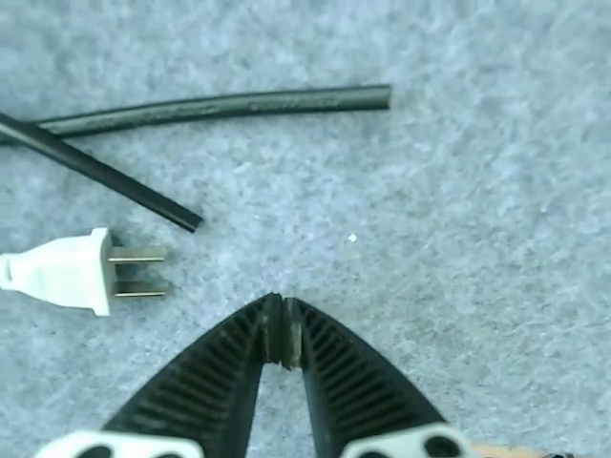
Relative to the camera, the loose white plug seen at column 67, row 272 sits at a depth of 4.5 inches.
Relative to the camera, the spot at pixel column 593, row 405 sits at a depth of 6.1 inches.
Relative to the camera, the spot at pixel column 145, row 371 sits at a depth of 5.8 inches.
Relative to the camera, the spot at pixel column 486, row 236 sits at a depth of 4.8 inches.
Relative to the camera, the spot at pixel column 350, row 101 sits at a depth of 3.7 inches.
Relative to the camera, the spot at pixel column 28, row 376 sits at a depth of 5.8 inches.
